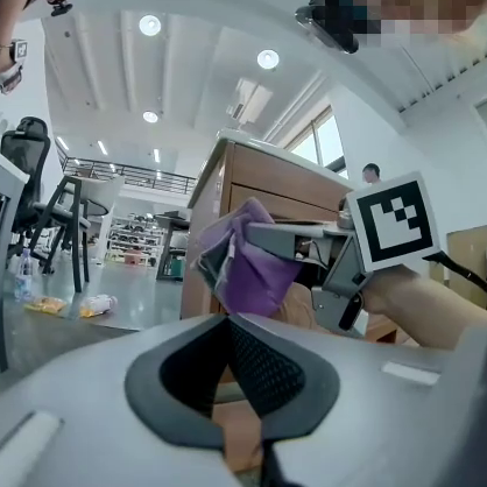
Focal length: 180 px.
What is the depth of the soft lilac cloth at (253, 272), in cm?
23.0
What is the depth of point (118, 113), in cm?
570.3
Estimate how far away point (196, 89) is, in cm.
516.2
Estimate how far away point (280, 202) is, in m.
0.278
